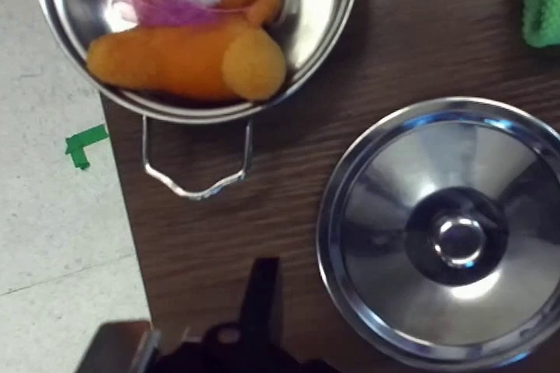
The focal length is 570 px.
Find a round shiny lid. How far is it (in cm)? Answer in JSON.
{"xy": [457, 215], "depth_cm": 20.5}
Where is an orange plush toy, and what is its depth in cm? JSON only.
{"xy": [198, 53], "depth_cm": 17.5}
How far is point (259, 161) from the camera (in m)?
0.212
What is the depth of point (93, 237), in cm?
98.6
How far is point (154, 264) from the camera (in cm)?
22.1
